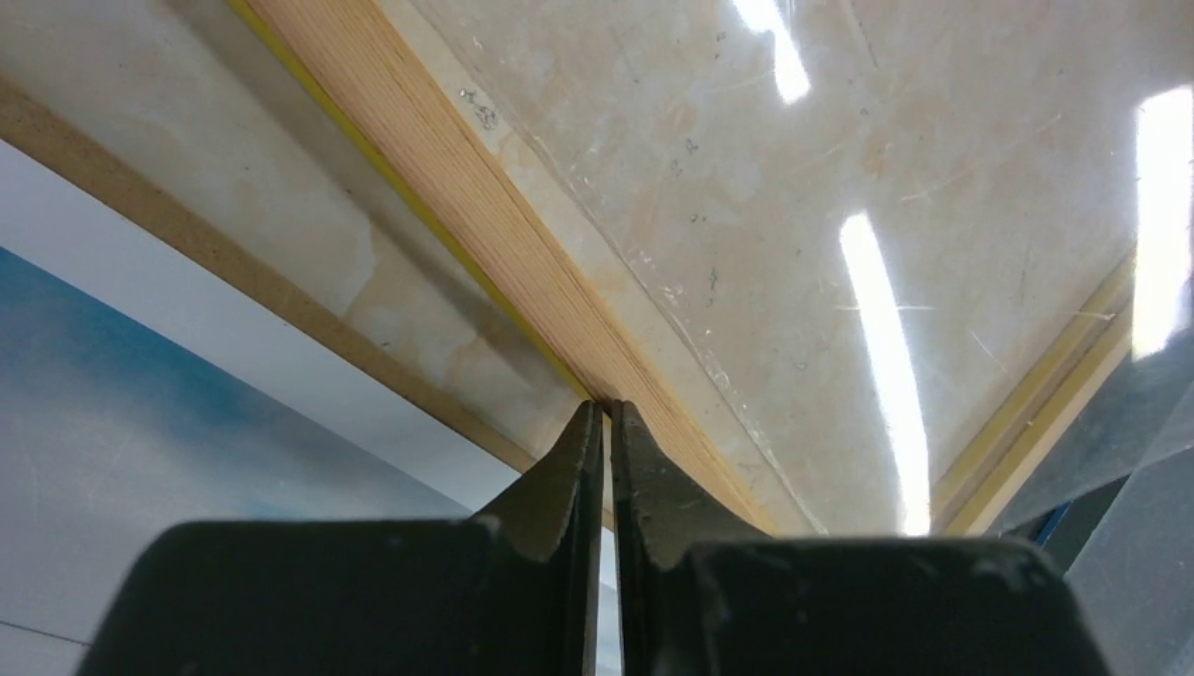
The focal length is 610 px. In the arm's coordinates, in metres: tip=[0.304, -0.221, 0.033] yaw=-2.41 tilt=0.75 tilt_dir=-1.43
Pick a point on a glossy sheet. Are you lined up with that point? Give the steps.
Glossy sheet: pixel (856, 172)
Where the gripper would land if it went straight down: (574, 391)
Error right in the image: about 0.100 m
Error up in the image: about 0.058 m
Image right, in the arm's axes = (cos(yaw), sin(yaw)) = (cos(-2.41), sin(-2.41)) = (-0.744, -0.668)
Image up, in the arm's axes = (-sin(yaw), cos(yaw)) = (0.668, -0.744)
Move = error right * image right + error up * image up = 0.100 * (-0.744, -0.668) + 0.058 * (0.668, -0.744) = (-0.036, -0.110) m
Goal = tip + move = (0.304, -0.221) + (-0.036, -0.110) = (0.268, -0.331) m
Length of the move = sqrt((-0.036)^2 + (-0.110)^2) = 0.116 m
Lined up (within 0.02 m)? 0.116 >= 0.02, so no
